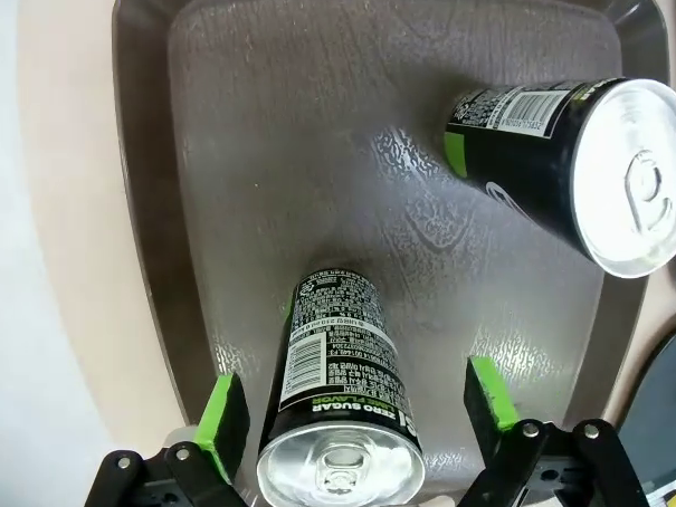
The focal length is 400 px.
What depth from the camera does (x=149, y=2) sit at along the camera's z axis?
0.148m

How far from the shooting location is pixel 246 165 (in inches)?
7.51

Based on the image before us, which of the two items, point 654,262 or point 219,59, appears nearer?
point 654,262

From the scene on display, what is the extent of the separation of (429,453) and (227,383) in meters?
0.208

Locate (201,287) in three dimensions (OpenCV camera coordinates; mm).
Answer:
(-76, 18, 214)

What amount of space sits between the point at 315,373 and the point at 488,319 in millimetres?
140

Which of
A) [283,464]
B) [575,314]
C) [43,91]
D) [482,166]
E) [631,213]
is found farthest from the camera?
[575,314]

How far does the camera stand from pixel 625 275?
0.088 metres

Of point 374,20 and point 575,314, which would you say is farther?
point 575,314

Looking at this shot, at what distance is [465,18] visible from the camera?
166 millimetres

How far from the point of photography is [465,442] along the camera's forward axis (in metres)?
0.267

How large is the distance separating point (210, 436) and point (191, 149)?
0.458ft

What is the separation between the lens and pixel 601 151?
7.7 cm

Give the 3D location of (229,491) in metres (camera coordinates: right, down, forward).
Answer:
(-0.024, 0.052, 0.076)

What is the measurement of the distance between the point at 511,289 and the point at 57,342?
30.0 cm

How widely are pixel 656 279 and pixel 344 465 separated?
0.842 ft

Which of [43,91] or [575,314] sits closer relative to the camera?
[43,91]

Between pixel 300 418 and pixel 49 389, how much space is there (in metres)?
0.262

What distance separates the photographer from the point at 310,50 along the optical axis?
0.563ft

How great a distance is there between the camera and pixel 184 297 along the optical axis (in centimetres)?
20.8

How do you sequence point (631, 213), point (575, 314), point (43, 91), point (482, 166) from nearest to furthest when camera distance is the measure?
point (631, 213), point (482, 166), point (43, 91), point (575, 314)

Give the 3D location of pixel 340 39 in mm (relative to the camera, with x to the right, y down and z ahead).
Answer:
(1, -100, 170)

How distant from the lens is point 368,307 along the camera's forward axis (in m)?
0.176
